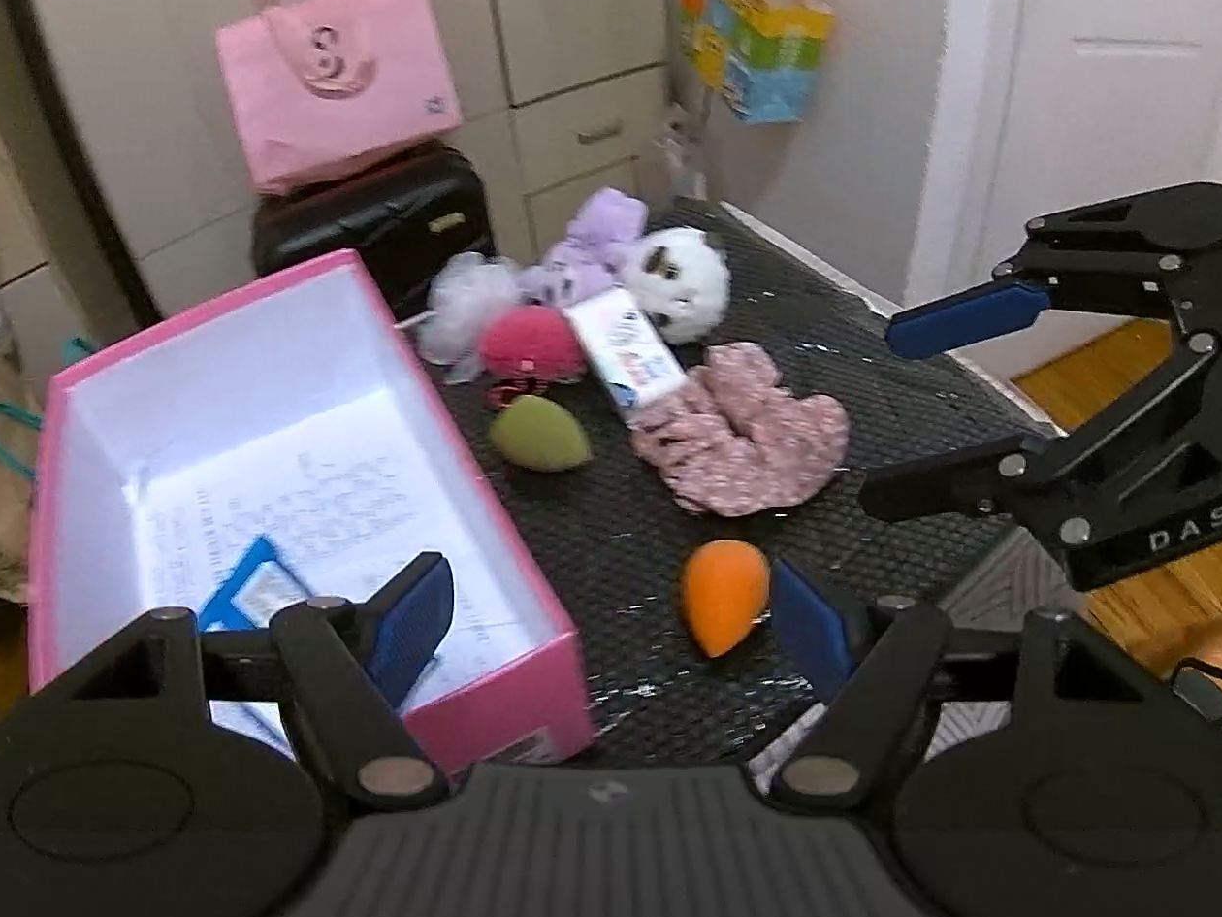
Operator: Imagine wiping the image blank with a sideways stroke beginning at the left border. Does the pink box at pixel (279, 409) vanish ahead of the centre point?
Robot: Yes.
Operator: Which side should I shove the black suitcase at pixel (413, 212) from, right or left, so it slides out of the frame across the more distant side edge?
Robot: Left.
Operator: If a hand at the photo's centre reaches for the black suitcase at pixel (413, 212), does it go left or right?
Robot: Left.
